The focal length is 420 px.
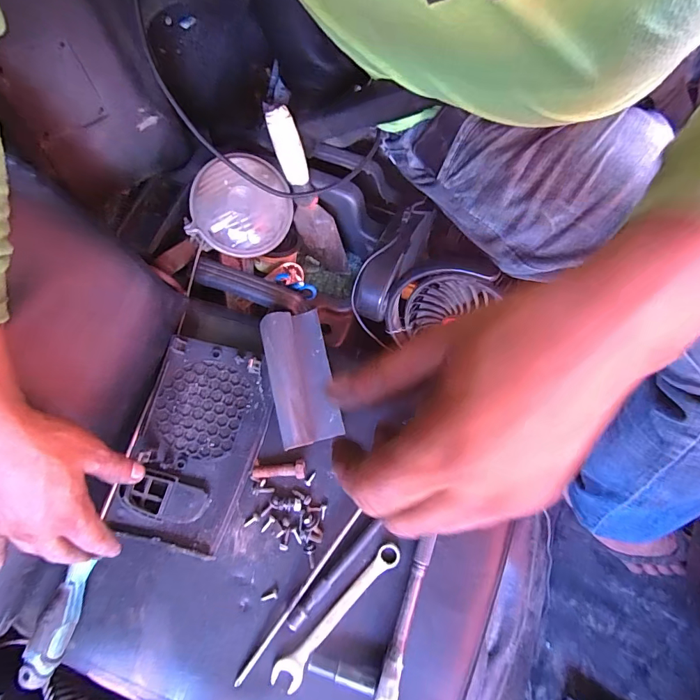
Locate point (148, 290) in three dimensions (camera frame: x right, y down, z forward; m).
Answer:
(-0.202, -0.059, 0.409)

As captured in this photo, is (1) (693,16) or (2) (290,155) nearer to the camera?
(1) (693,16)

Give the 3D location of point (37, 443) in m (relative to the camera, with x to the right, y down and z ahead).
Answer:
(-0.211, 0.063, 0.271)

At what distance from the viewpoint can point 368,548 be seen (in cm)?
42.0

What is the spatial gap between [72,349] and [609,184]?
474 millimetres

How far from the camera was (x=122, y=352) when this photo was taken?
0.395 meters

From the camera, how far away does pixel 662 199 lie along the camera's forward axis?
187mm

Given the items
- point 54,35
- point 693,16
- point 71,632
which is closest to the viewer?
point 693,16

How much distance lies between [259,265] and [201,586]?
1.217 ft

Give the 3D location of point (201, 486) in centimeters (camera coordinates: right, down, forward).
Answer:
(-15.3, 14.1, 41.9)

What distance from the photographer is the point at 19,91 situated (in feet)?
1.334

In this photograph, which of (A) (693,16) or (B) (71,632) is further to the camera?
(B) (71,632)

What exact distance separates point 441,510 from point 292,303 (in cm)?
35.2

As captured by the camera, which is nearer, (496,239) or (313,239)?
(496,239)

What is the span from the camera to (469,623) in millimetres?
414

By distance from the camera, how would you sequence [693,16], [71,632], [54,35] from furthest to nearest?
[54,35]
[71,632]
[693,16]

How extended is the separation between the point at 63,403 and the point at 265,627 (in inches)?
11.15

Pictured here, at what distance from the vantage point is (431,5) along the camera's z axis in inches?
8.58

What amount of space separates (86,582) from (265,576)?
0.554 feet

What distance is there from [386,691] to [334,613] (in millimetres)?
76

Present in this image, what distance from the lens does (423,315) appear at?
50.5cm

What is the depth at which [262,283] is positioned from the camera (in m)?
0.489

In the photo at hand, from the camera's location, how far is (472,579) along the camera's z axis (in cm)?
42.4
